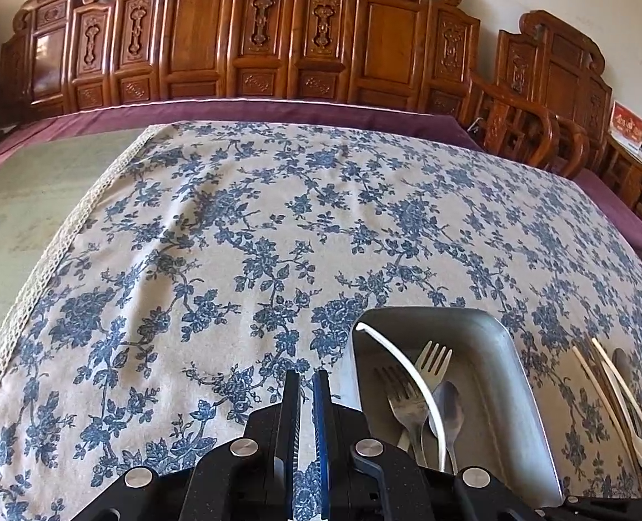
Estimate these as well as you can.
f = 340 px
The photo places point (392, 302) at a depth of 302 mm.
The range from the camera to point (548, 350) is 280 mm.
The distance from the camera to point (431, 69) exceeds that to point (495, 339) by 871 mm.
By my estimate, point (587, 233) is 486 mm from the camera.
